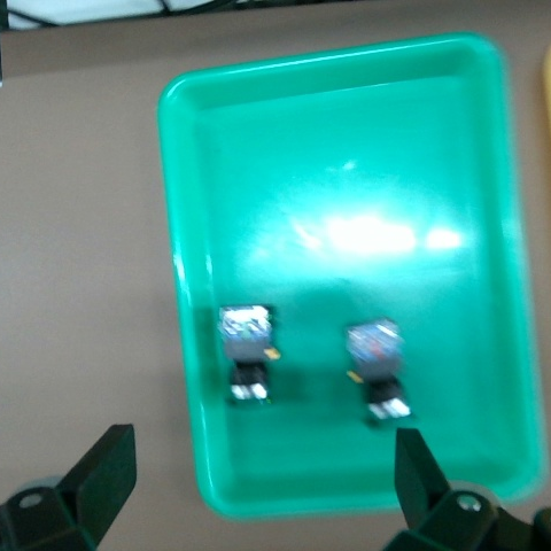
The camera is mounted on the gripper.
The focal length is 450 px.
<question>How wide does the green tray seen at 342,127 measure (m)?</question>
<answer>0.254 metres</answer>
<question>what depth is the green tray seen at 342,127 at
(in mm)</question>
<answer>I'd estimate 344 millimetres.</answer>
